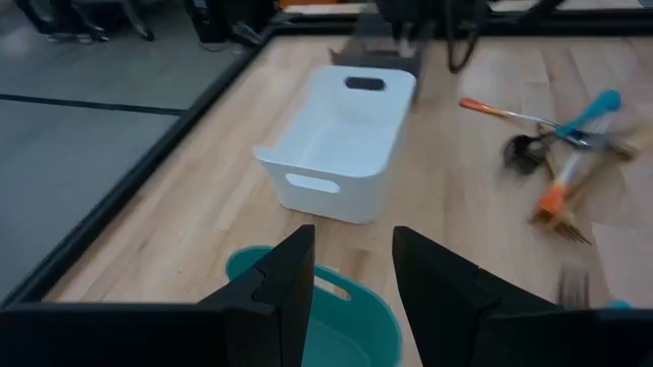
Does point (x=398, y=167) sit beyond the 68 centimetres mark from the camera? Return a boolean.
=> False
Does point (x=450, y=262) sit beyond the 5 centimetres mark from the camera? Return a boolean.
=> True
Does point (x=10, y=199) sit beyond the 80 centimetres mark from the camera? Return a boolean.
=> True
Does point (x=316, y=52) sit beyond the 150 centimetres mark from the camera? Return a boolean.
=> False
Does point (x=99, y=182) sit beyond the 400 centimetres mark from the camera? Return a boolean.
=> False
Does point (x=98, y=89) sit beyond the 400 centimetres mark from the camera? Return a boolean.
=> False
